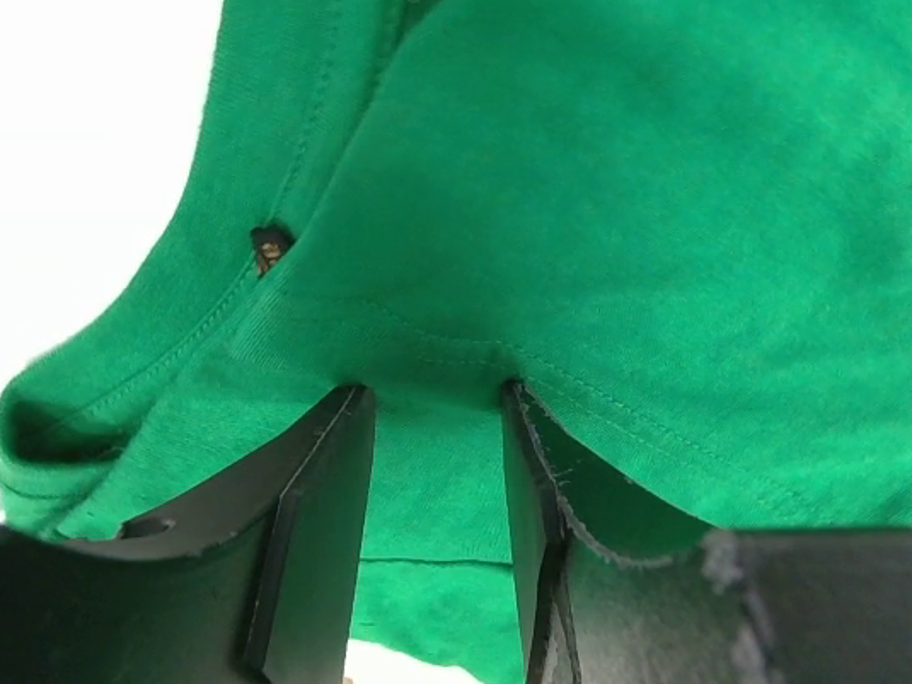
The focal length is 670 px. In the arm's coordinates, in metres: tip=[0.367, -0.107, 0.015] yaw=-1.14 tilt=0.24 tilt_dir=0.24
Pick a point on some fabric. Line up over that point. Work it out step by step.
Fabric: at (672, 173)
Going straight down, the gripper lands at: (436, 384)
Gap right in the image ≈ 0.046 m
Gap up in the image ≈ 0.049 m
Image right, in the arm's axes = (cos(yaw), sin(yaw)) = (cos(-1.14), sin(-1.14)) = (0.418, -0.909)
Image up, in the arm's axes = (-sin(yaw), cos(yaw)) = (0.909, 0.418)
Move = gap right × image right + gap up × image up = 0.046 × (0.418, -0.909) + 0.049 × (0.909, 0.418) = (0.064, -0.021) m
New position = tip + move = (0.367, -0.107) + (0.064, -0.021) = (0.431, -0.128) m
Length of the move = √(0.064² + (-0.021)²) = 0.067 m
Lined up before the move (within 0.02 m)? 0.067 ≥ 0.02, so no
